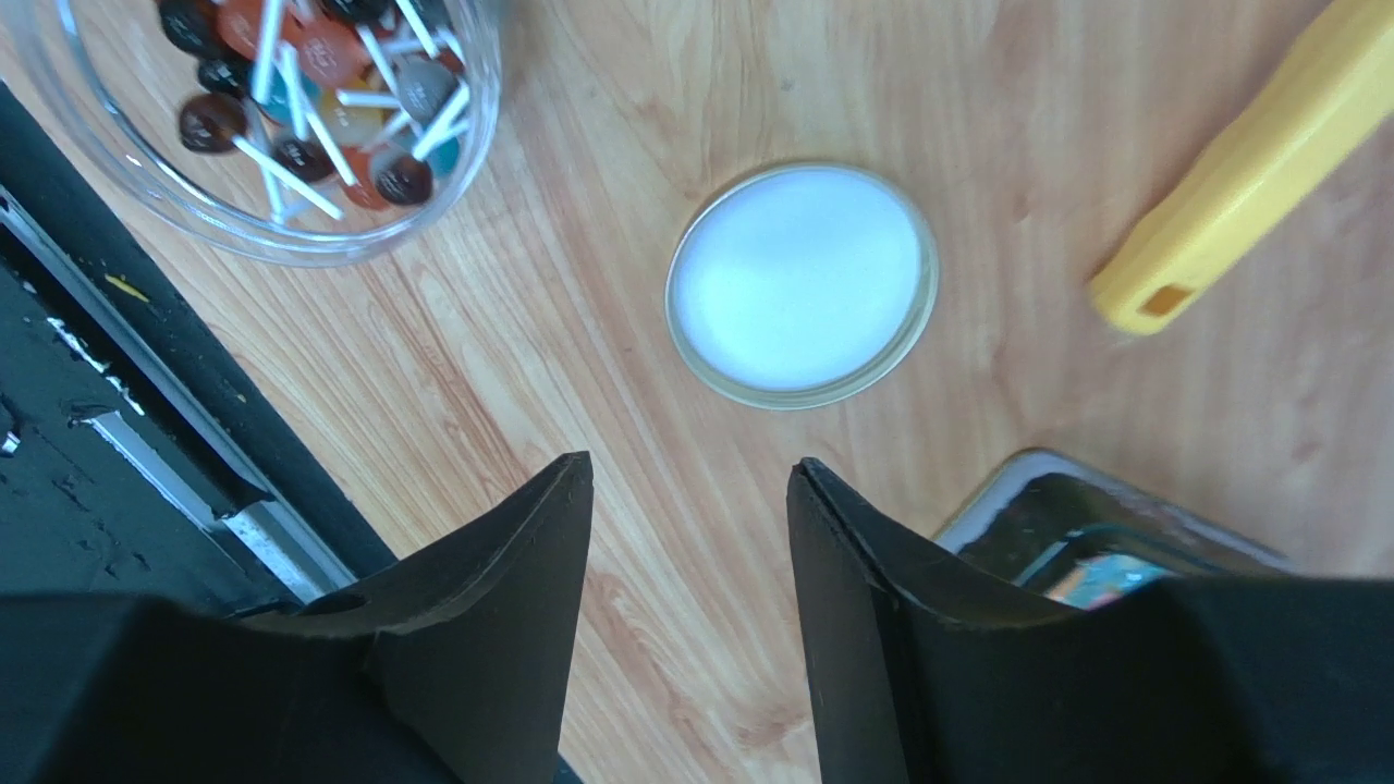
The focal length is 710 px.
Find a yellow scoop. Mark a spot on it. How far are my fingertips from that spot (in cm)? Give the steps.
Where the fingertips would meet: pixel (684, 471), depth ≈ 14.9 cm
Yellow scoop: pixel (1323, 105), depth ≈ 17.3 cm
Forward = object depth - fingertip depth = 17.3 - 14.9 = 2.4 cm
Right of the fingertips ≈ 15.9 cm
Down from the fingertips ≈ -8.8 cm
Straight-line distance = √(forward² + right² + down²) = √(2.4² + 15.9² + (-8.8)²) = 18.3 cm
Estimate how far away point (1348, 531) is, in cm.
31.5
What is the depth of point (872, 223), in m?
0.219
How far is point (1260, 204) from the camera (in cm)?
19.1
